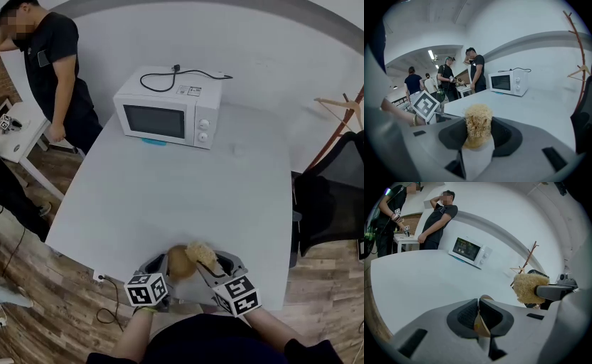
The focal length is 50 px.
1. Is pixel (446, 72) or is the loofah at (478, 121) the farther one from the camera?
pixel (446, 72)
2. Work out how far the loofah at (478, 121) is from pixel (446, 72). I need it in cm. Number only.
143.8
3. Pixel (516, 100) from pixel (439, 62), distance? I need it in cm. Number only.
514.0
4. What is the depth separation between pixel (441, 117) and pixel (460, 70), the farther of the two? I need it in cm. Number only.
275.3
